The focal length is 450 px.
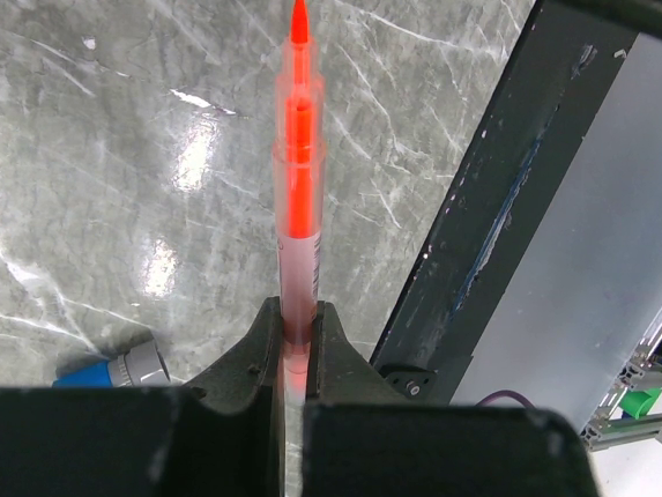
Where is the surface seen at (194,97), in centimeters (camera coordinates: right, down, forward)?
(-7.2, -7.9, 23.7)

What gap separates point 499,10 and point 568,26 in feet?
0.231

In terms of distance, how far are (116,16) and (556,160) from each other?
1.147ft

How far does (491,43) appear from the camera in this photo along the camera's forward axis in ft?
1.030

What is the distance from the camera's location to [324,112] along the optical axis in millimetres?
276

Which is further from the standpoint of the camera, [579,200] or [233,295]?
[579,200]

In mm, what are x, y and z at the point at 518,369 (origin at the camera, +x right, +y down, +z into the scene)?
(218, 141, 525)

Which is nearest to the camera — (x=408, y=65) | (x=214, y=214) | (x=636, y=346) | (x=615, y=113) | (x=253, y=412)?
(x=253, y=412)

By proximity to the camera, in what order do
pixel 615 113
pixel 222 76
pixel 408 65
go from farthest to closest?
pixel 615 113, pixel 408 65, pixel 222 76

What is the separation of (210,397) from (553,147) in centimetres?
39.1

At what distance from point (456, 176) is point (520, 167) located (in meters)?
0.065

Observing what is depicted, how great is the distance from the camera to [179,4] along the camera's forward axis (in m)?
0.216

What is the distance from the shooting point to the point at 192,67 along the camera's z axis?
0.757 ft

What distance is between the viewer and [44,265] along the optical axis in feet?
0.773

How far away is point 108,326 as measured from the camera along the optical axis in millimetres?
266

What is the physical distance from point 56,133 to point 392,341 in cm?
29.4

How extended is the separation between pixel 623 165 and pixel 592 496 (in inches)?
20.05

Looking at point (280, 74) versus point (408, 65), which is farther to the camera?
point (408, 65)

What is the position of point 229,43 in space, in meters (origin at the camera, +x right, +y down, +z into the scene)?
(-0.053, -0.106, 0.234)

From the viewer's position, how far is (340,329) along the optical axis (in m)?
0.113

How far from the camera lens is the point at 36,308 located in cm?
24.3

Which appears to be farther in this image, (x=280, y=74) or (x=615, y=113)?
(x=615, y=113)

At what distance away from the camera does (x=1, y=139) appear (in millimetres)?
205
